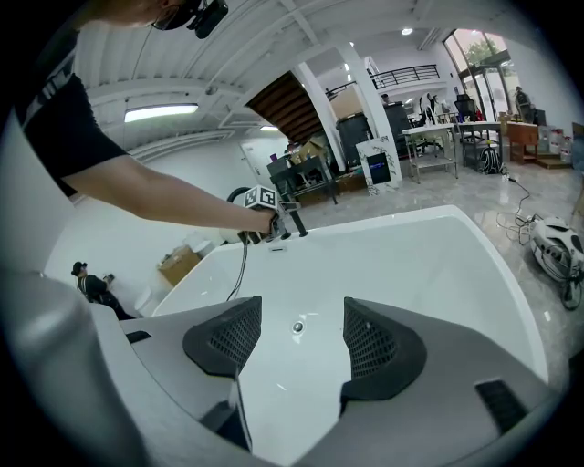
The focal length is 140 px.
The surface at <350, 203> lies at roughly 2.07 meters from the camera.
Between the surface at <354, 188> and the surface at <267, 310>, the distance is 2.44 meters.
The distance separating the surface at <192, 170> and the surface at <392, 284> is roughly 3.97 meters.
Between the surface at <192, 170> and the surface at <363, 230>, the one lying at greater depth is the surface at <192, 170>.
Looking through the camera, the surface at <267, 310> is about 0.86 meters away.
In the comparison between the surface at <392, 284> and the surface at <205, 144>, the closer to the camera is the surface at <392, 284>.
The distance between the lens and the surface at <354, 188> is 2.43 meters.
